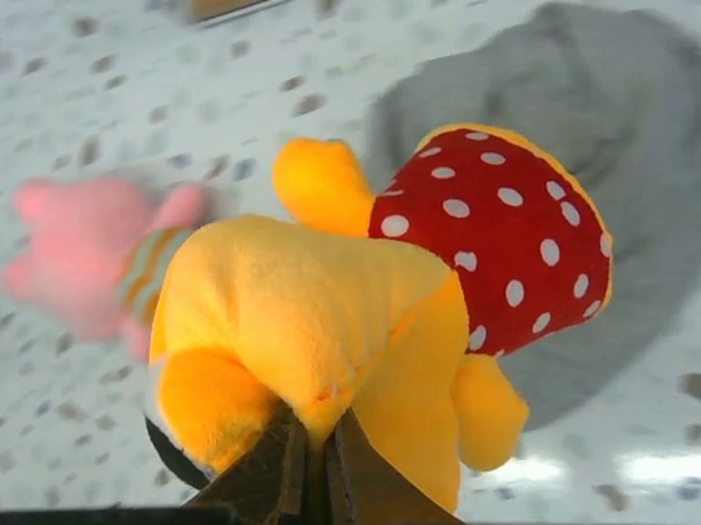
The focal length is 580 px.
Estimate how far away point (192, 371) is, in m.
0.133
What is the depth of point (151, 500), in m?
0.475
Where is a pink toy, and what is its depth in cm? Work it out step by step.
Location: (92, 265)
Edges: (68, 325), (119, 180)
Span in pixels = √((119 - 68)² + (325 - 180)²) = 154 px
Real span ≈ 10.9 cm
Depth = focal length × real span / span in pixels = 580 × 10.9 / 154 = 41.1 cm
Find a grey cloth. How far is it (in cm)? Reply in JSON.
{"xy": [611, 90], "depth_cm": 27.6}
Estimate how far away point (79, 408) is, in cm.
50.0
